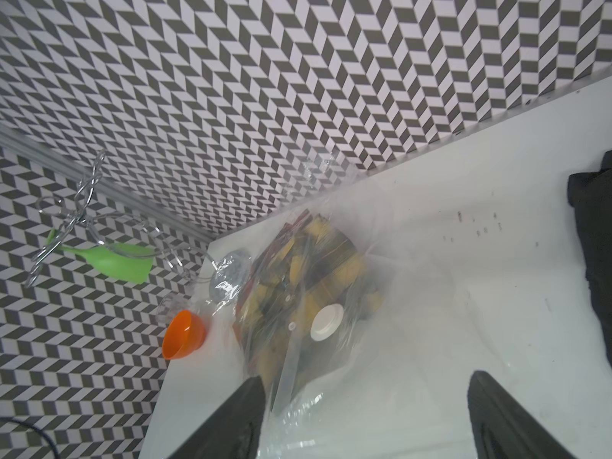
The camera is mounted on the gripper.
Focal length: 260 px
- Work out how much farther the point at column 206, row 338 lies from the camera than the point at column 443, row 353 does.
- around 0.336 metres
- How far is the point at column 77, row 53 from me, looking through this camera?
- around 0.445 metres
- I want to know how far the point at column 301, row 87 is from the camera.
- around 0.435 metres
